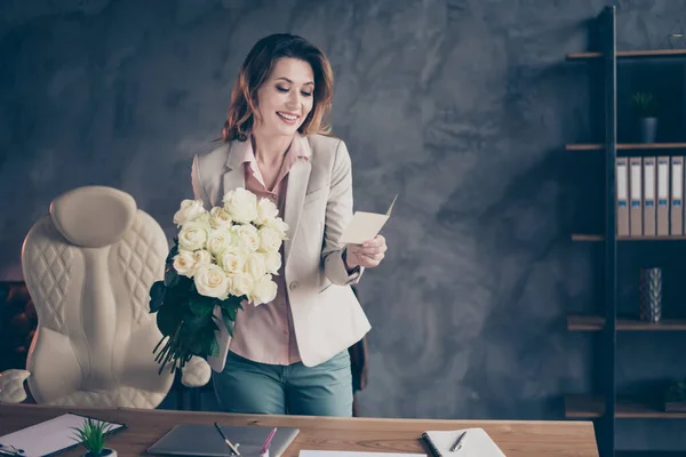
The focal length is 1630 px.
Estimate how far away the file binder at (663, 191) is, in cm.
614.2
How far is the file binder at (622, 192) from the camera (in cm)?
615.9
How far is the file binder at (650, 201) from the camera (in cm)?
615.4
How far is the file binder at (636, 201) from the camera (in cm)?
615.6
